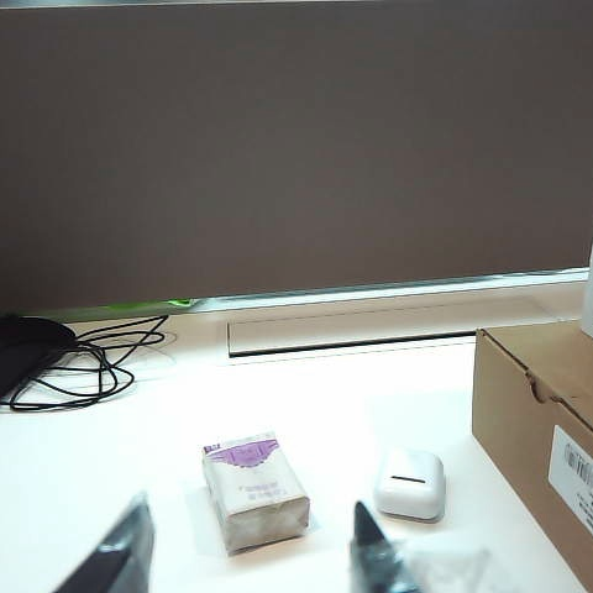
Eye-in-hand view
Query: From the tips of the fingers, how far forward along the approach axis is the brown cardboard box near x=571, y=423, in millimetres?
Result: 170 millimetres ahead.
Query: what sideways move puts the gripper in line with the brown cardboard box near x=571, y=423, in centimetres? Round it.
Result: I'd say 15 centimetres to the right.
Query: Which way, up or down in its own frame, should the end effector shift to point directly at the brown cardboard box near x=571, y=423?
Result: It's down.
